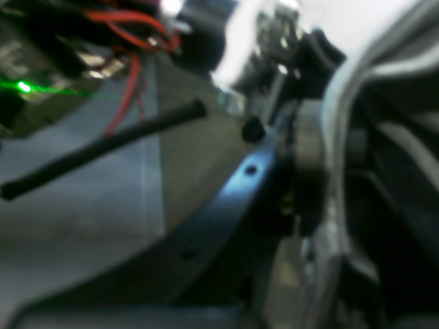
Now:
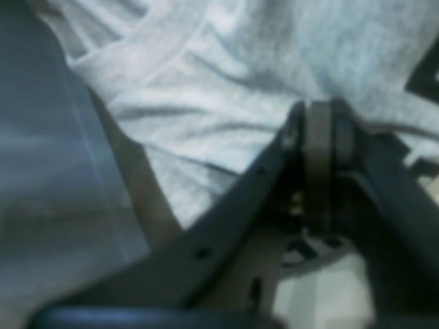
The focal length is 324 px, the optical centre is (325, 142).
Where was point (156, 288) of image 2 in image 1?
on the gripper
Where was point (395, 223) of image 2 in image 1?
on the gripper
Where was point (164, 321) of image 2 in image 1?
on the gripper
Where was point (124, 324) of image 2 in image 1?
on the gripper
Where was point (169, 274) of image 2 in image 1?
on the gripper
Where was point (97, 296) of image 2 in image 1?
on the gripper
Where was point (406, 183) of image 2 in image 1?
on the gripper
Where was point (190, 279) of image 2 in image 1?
on the gripper
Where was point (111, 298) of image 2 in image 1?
on the gripper
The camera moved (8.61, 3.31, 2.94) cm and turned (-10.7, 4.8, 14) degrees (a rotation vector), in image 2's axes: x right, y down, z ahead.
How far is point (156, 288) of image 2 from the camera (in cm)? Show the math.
Same point in image 1: it moves with the camera, so can't triangulate
Estimated depth ≈ 5.0 cm
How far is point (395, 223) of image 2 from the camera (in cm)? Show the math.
Same point in image 1: it moves with the camera, so can't triangulate
Estimated depth ≈ 6.6 cm
